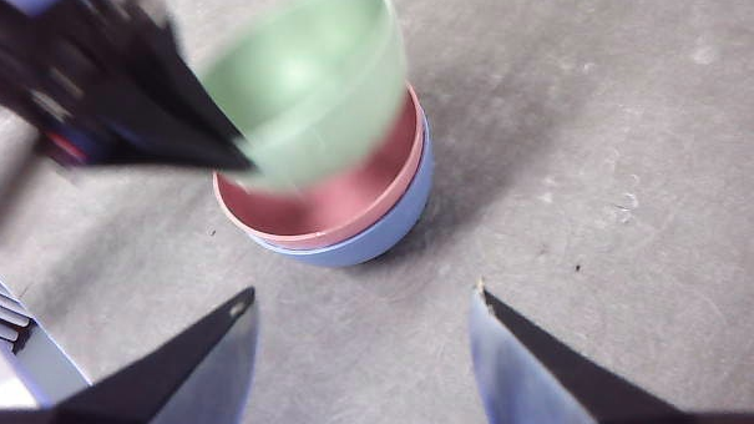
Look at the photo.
The green bowl at (309,85) sideways from the fingers: how far? No need to be exact. Spell it out. left by four centimetres
how far ahead along the gripper direction is the red bowl at (325,213)
No need to be exact. Spell it out. twenty-eight centimetres
Do you know how far the fingertips are from the blue bowl at (368,245)? No need to be exact. Spell it out. twenty-two centimetres
Robot self-check: advance 19 centimetres in gripper direction; still short of the green bowl at (309,85)? yes
Can you see if the red bowl at (325,213) is left of the fingertips? yes
